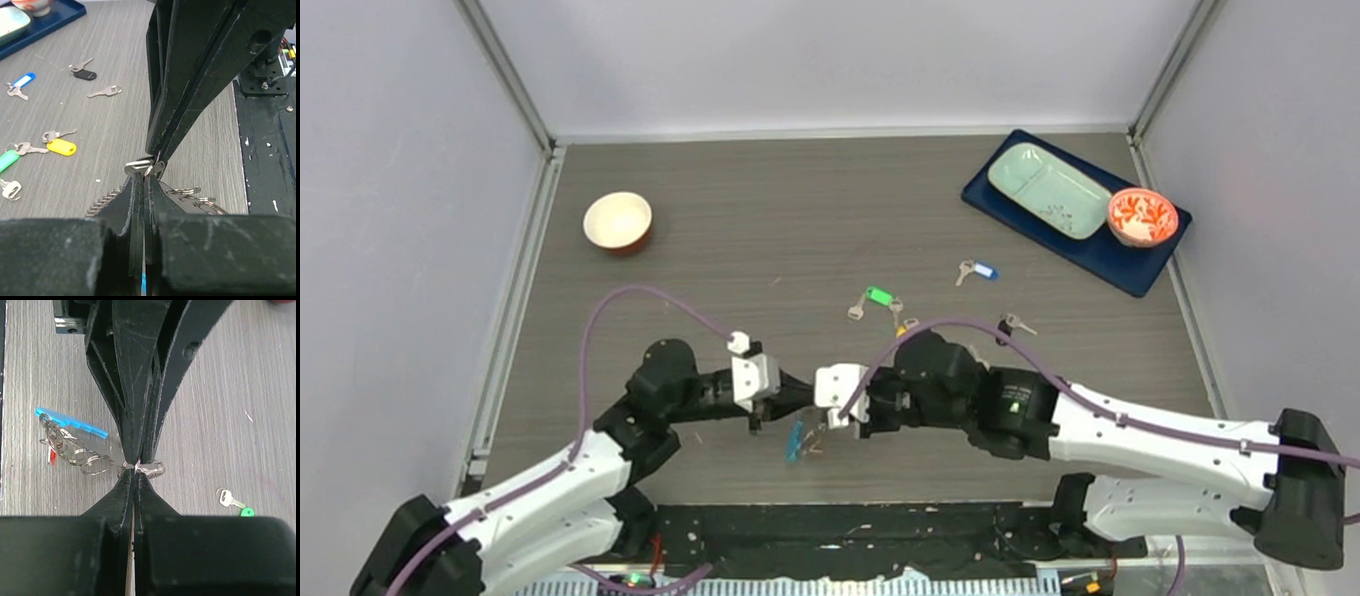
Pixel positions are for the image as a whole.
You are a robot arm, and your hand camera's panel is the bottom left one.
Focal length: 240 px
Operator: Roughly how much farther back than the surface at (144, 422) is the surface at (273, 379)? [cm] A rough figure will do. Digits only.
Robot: 32
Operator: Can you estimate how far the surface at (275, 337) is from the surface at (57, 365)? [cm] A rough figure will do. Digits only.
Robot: 42
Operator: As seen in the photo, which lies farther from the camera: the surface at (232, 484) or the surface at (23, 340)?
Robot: surface at (232, 484)
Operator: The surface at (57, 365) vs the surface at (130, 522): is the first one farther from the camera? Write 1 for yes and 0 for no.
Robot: 1
